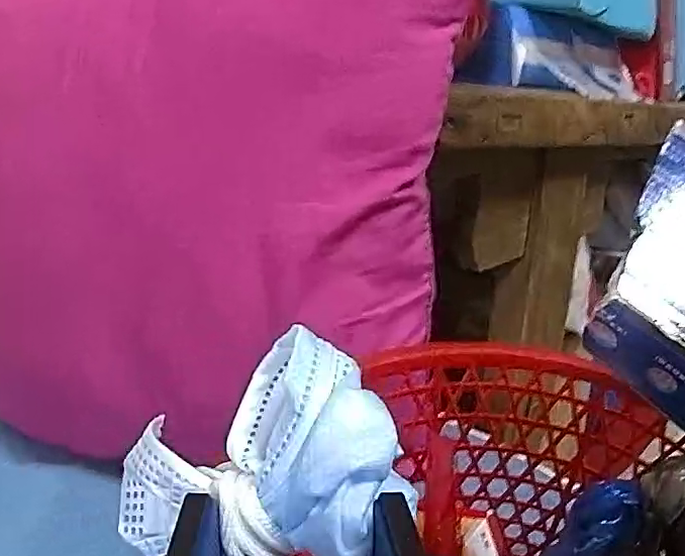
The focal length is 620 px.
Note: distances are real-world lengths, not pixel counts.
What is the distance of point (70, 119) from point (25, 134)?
0.039 meters

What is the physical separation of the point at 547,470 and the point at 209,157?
239 mm

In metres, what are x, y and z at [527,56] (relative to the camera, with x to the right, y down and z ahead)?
(0.166, -0.200, 0.513)

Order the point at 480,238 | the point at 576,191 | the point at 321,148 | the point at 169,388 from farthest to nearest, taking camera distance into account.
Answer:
the point at 576,191 > the point at 480,238 > the point at 169,388 > the point at 321,148

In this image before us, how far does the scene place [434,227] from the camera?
20.37 inches

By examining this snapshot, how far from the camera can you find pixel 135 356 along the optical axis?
338 mm

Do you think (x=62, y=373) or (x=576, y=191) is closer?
(x=62, y=373)

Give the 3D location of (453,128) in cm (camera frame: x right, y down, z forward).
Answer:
(6.9, -9.3, 37.4)

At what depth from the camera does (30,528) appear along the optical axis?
34.6 centimetres

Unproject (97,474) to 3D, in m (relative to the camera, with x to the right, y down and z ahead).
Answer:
(-0.173, 0.137, 0.398)

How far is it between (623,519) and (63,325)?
32.4 centimetres

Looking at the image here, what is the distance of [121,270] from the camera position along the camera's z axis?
0.328 meters

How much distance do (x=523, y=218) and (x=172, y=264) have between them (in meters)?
0.341

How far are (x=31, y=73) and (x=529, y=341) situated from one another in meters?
0.493

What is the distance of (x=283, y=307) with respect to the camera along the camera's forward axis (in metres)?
0.310

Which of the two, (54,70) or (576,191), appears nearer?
(54,70)

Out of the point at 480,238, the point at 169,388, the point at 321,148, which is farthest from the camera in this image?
the point at 480,238

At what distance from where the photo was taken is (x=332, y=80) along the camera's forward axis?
29.6 centimetres

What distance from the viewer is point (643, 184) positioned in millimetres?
1070

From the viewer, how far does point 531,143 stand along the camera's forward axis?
1.450 feet

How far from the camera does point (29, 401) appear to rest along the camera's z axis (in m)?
0.403

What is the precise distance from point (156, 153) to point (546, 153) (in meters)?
0.352

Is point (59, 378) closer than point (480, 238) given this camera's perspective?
Yes
